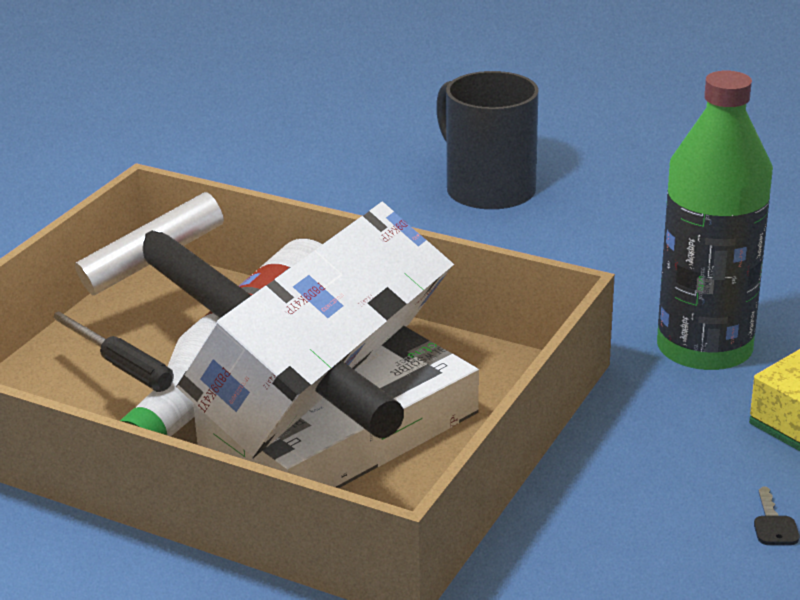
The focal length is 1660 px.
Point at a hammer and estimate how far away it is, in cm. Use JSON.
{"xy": [223, 297], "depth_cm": 111.0}
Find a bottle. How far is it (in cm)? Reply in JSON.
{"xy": [715, 233], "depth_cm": 112.1}
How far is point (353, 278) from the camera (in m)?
1.081
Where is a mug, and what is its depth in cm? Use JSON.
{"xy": [490, 138], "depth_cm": 135.4}
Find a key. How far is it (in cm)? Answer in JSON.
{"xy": [774, 524], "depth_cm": 102.5}
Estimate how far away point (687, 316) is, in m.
1.161
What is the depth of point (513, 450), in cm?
103.8
